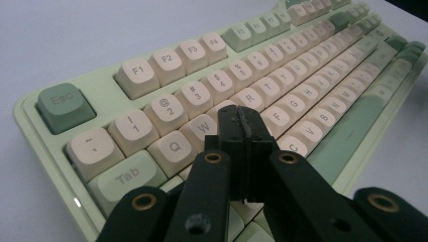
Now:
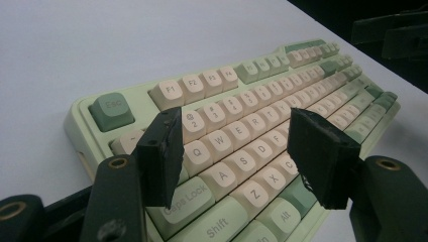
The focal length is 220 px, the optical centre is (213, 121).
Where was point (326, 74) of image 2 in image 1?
[337, 28]
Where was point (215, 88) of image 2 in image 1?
[198, 61]
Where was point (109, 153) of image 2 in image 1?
[63, 160]
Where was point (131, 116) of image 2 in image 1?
[91, 110]
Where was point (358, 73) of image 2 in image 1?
[377, 23]
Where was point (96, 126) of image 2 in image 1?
[46, 128]
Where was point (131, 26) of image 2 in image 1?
out of view
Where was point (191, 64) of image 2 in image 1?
[175, 35]
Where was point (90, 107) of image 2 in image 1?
[37, 105]
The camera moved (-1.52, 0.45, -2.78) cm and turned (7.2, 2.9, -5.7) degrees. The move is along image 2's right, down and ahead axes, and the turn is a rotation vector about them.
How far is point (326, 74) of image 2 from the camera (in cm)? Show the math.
Match in image 1: (337, 28)
Lens distortion: small
With the camera's turn undone = (337, 28) rotated by (-7.2, -2.9, 5.7) degrees = (325, 72)
Shift in y = 72 - 74 = -2 px, too small to triangulate
Depth ≈ 26.0 cm
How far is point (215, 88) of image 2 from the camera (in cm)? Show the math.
Match in image 1: (198, 61)
Lens distortion: small
With the camera's turn undone = (198, 61) rotated by (-7.2, -2.9, 5.7) degrees = (192, 88)
Shift in x = 192 - 215 = -23 px
Pixels from centre = 192 - 213 = -21 px
Depth = (focal length · move right - pixels from centre · move ahead) / shift = (220 · (-1.52) - (-21) · (-2.78)) / (-23) = (-334.4 - 58.38) / (-23) = -392.78 / (-23) = 17.1 cm
